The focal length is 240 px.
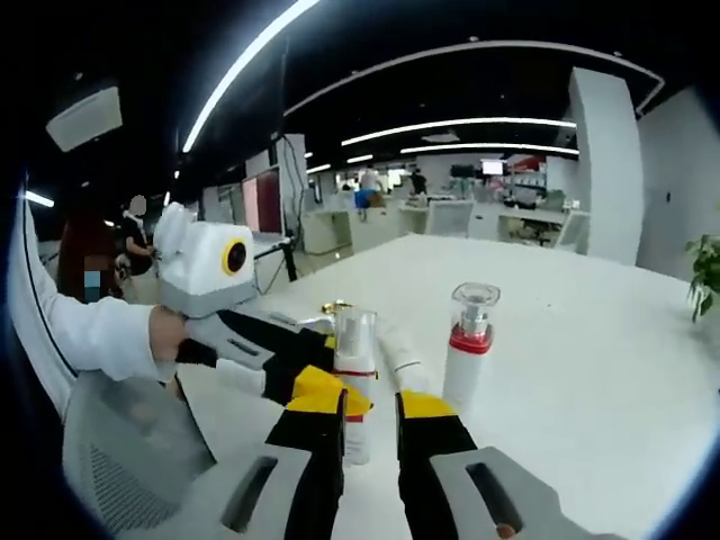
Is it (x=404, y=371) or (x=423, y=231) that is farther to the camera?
(x=423, y=231)

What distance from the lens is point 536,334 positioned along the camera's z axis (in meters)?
0.36

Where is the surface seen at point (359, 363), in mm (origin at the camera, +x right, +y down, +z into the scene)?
(-9, 52, 143)

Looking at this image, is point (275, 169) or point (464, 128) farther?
point (464, 128)

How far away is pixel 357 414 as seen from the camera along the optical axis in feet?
0.44

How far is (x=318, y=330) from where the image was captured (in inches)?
18.17

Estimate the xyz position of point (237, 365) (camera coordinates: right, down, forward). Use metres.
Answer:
(-0.080, 0.050, 0.119)

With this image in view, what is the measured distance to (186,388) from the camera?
0.29 metres

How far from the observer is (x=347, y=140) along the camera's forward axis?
185.96 inches

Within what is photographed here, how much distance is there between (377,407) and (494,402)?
0.15 m

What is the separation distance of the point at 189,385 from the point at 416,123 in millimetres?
5337

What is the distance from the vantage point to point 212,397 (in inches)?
11.21

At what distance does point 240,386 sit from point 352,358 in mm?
74

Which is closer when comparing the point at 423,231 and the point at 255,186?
the point at 255,186

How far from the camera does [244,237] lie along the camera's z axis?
159 millimetres

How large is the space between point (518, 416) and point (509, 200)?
3.07 m

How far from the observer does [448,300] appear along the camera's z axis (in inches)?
20.71

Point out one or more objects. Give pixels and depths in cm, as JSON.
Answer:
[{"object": "red-collared bottle", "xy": [469, 348], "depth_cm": 18.4}, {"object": "held bottle", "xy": [357, 377], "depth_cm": 14.0}]
